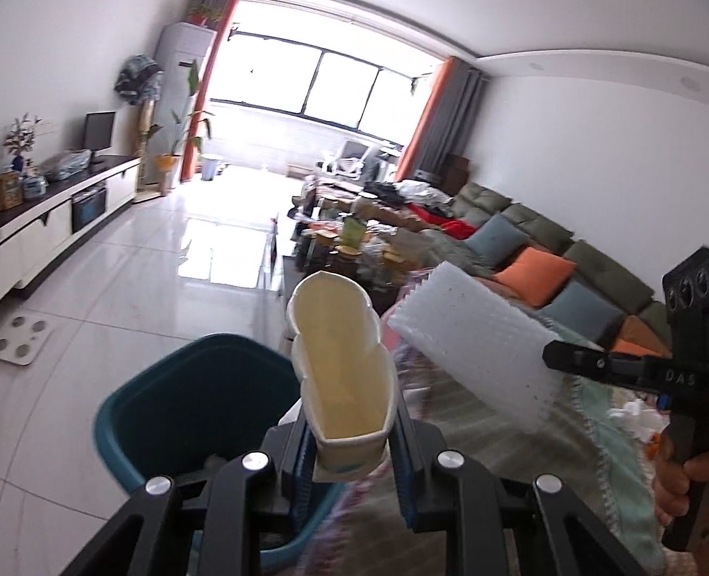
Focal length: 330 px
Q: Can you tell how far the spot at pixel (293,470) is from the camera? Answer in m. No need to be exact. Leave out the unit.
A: 0.07
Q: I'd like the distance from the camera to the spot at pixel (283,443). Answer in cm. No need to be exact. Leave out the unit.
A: 8
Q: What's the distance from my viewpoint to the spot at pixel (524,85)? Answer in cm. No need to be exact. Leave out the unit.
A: 262
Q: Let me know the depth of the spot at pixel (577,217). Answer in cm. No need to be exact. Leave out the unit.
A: 198
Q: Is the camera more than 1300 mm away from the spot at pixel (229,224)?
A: Yep.
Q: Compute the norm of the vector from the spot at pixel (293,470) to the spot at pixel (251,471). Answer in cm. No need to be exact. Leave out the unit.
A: 1
